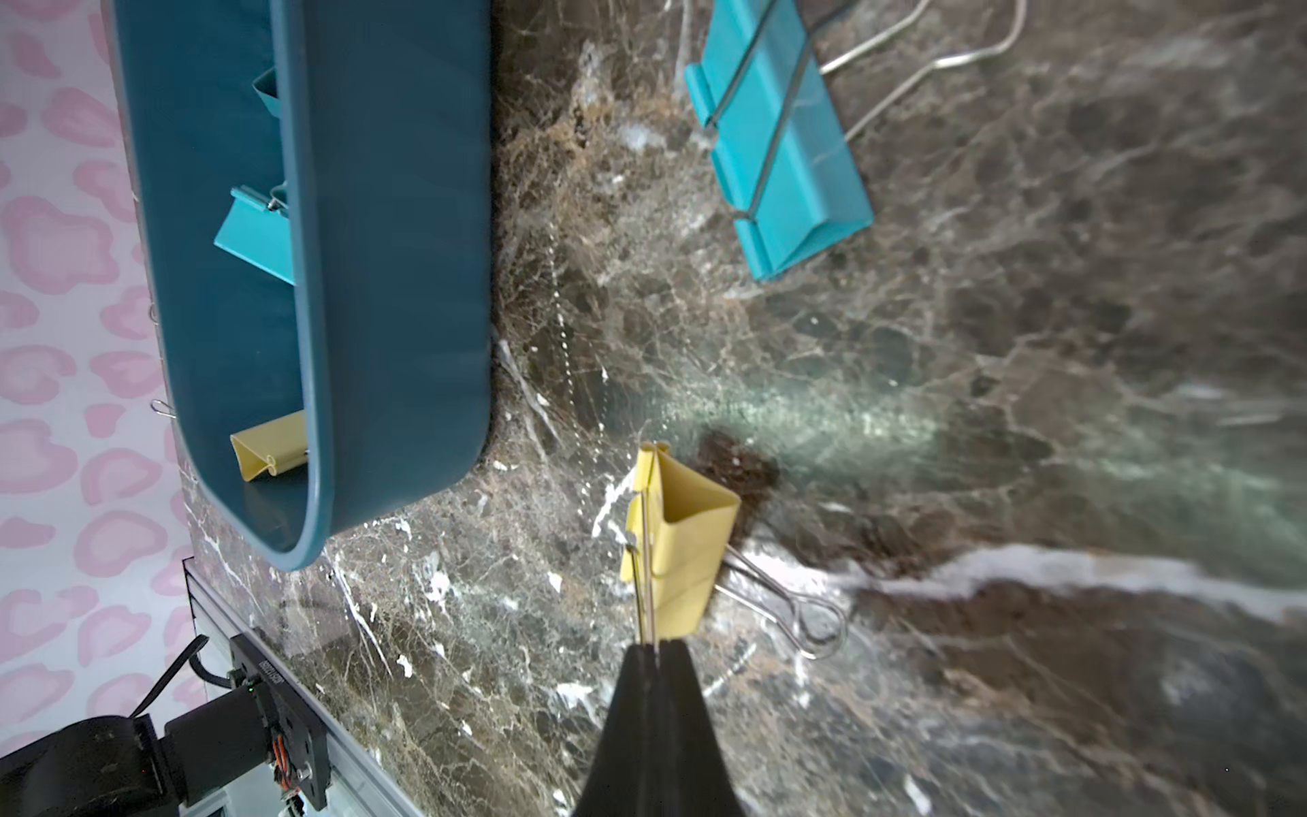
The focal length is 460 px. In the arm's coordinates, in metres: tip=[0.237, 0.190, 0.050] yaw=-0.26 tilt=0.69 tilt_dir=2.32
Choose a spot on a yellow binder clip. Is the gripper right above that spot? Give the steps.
Yellow binder clip: pixel (683, 538)
Spot straight below the gripper: (736, 588)
Error right in the image ~ -0.002 m
Error up in the image ~ 0.020 m
Image right, in the arm's axes = (cos(yaw), sin(yaw)) = (cos(-0.26), sin(-0.26)) = (0.966, -0.257)
Image up, in the arm's axes = (-sin(yaw), cos(yaw)) = (0.257, 0.966)
Move = error right * image right + error up * image up = -0.002 * (0.966, -0.257) + 0.020 * (0.257, 0.966) = (0.003, 0.020) m
Goal = tip + move = (0.237, 0.190) + (0.003, 0.020) = (0.240, 0.210) m
Length of the move = sqrt(0.003**2 + 0.020**2) = 0.02022 m
Lined up (within 0.02 m)? 0.02022 >= 0.02, so no
